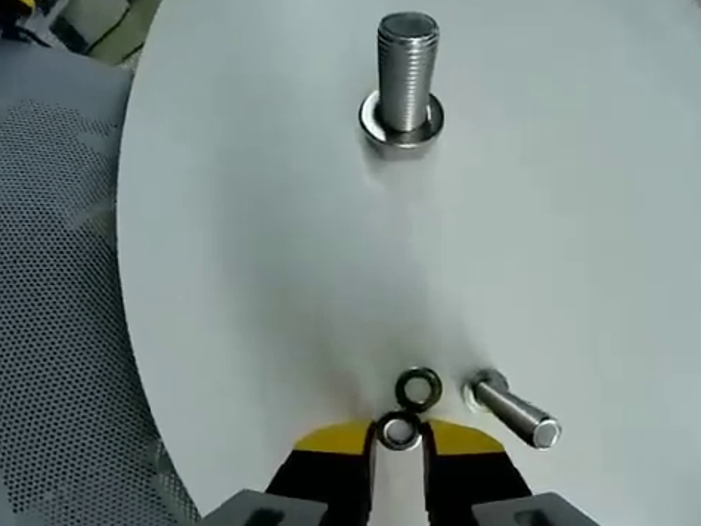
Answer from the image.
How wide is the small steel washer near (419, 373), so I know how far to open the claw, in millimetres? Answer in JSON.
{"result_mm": 19}
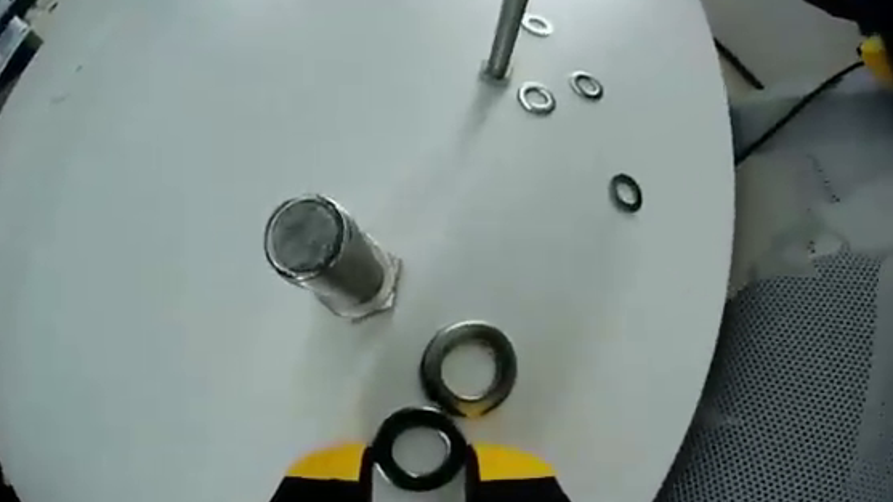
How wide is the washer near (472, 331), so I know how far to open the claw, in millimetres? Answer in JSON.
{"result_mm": 36}
